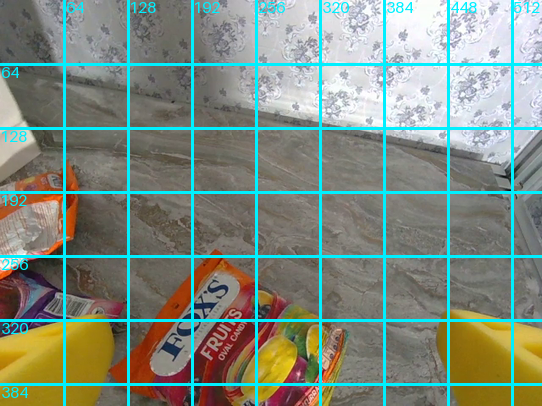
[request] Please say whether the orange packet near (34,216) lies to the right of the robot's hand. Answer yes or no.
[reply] no
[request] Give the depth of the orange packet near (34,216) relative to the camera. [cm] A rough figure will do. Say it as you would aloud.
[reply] thirty centimetres
